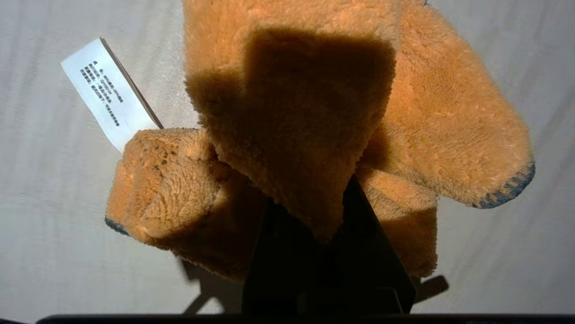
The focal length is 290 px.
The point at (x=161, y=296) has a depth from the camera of 205 millimeters.
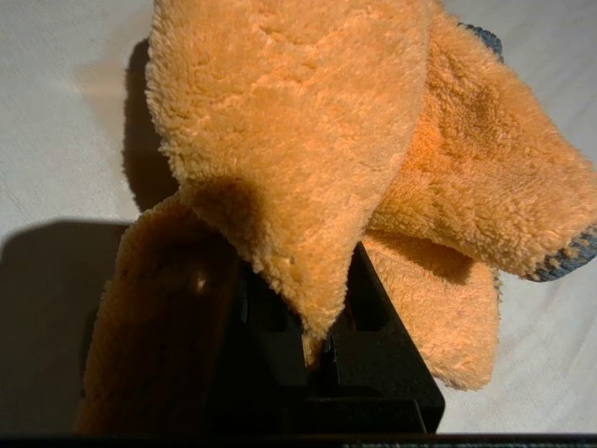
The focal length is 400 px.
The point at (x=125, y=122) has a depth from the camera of 166 millimeters.
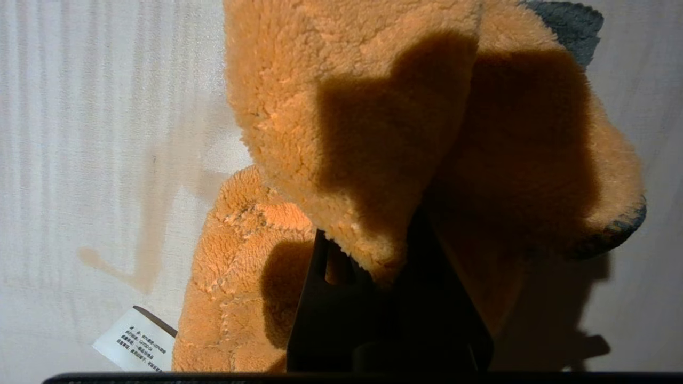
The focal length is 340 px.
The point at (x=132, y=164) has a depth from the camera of 139 millimeters.
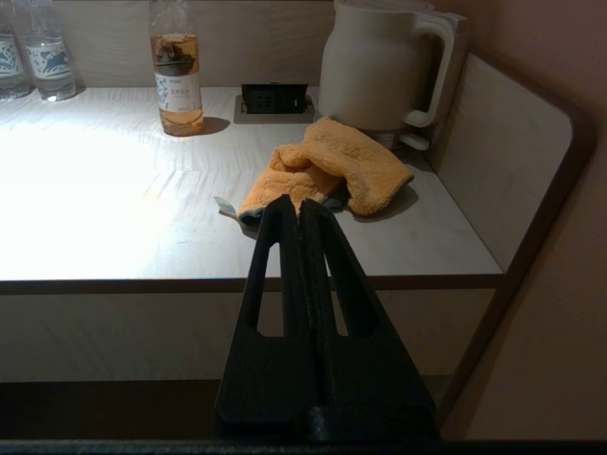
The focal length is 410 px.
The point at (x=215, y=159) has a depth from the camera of 544 millimeters.
